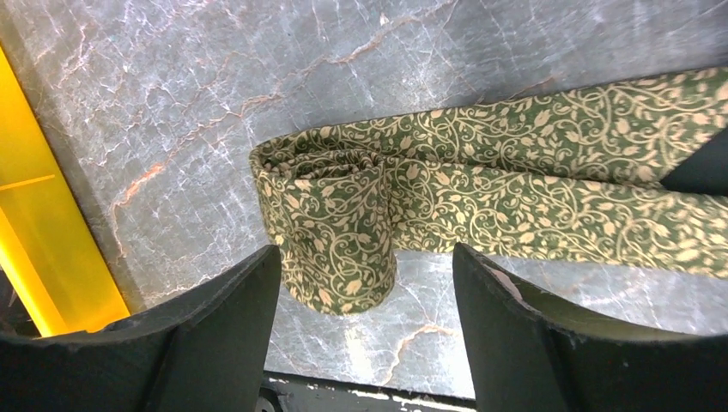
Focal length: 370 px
1. How far does the point at (678, 21) lie from the point of view of this shot?
~0.129 meters
2. Which one is deeper in the image, the point at (317, 306) or the point at (505, 296)?
the point at (317, 306)
3. Checking: how far is the point at (1, 269) from my camera right now?
~0.260 meters
4. Estimate the distance that separates the point at (1, 269) and the point at (286, 198).
~0.260 meters
5. Tell me the distance from the viewpoint to the point at (506, 75).
~0.155 meters
6. From the camera's point of view, which is nearer: the point at (28, 287) or the point at (286, 198)?
the point at (286, 198)
